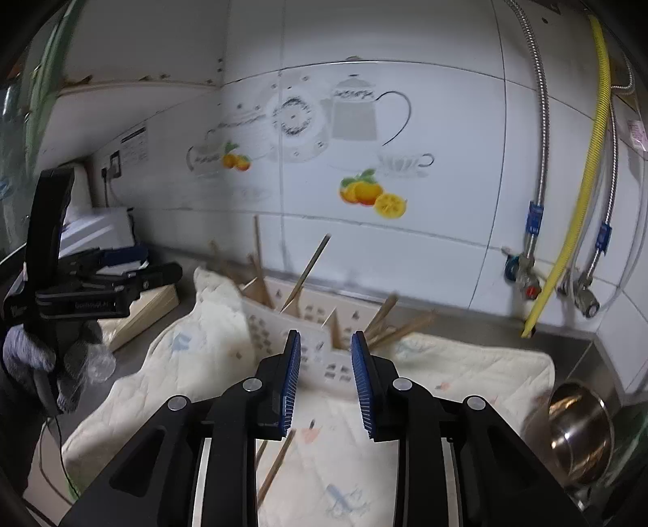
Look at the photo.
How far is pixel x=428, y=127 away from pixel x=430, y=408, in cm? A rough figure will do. approx 33 cm
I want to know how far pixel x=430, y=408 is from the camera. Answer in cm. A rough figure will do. It's about 6 cm away.
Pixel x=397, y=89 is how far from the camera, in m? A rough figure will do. About 0.25 m from the camera.
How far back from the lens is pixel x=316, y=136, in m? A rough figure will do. Pixel x=316, y=136 sits about 0.33 m away.
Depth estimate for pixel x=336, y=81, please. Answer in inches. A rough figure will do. I'd say 11 in.
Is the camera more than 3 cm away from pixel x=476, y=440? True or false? true
